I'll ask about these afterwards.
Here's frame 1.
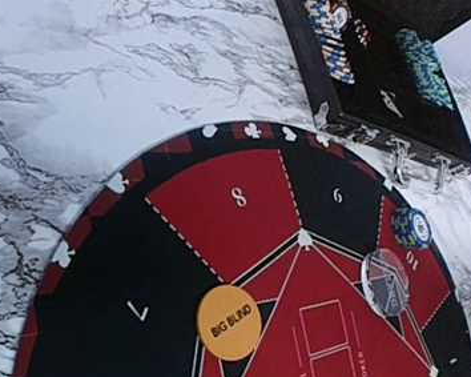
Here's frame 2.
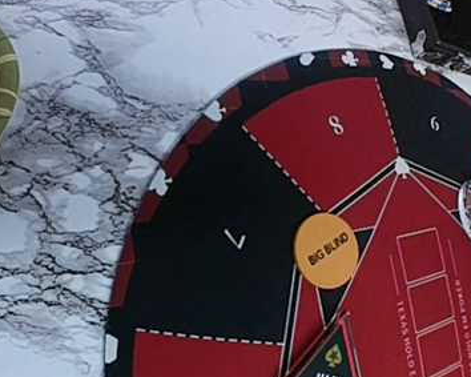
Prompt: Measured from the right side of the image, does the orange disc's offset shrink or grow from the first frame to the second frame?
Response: shrink

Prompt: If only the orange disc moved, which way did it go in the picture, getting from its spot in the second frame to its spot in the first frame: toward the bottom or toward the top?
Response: toward the bottom

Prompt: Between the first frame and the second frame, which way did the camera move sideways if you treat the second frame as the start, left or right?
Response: right

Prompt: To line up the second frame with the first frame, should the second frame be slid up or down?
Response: down

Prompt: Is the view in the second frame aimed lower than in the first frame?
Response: yes

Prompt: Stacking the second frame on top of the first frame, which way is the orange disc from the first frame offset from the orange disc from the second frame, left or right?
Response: left

